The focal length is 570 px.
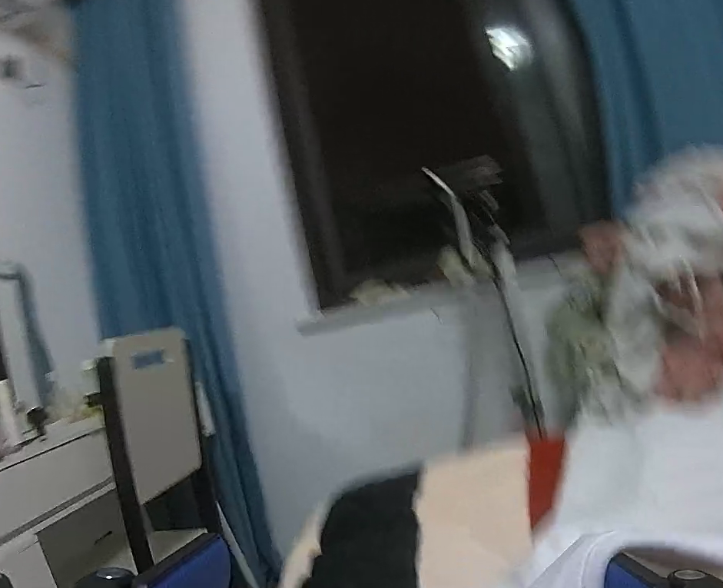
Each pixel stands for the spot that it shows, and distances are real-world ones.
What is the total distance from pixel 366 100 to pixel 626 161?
857 millimetres

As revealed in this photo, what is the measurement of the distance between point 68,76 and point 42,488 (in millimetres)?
1580

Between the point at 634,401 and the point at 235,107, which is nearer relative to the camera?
the point at 634,401

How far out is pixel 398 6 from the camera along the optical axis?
1.846 metres

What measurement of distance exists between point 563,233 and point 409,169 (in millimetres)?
535

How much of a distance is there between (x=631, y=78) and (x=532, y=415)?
41.70 inches

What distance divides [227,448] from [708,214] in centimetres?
155.4

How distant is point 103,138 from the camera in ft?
5.822

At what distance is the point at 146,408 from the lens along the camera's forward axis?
1.163 meters

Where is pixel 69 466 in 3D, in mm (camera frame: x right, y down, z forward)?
(-645, 346, 1096)

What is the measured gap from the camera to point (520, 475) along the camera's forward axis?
58.0 cm

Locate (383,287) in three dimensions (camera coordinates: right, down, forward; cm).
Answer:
(6.9, -2.3, 186.2)

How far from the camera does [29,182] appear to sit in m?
1.623

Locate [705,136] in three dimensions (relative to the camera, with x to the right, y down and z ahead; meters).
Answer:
(1.014, -0.528, 1.476)

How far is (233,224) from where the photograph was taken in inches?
73.94

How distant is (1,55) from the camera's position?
5.060 feet

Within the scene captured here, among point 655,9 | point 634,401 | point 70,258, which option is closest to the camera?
point 634,401

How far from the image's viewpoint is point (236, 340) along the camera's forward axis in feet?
6.176

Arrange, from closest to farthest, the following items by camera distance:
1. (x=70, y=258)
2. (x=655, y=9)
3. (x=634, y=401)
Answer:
(x=634, y=401), (x=655, y=9), (x=70, y=258)

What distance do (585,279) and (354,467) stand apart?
36.68 inches

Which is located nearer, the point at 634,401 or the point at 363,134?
the point at 634,401

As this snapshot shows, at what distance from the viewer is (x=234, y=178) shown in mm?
1874

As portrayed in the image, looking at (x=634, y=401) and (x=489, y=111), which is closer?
(x=634, y=401)
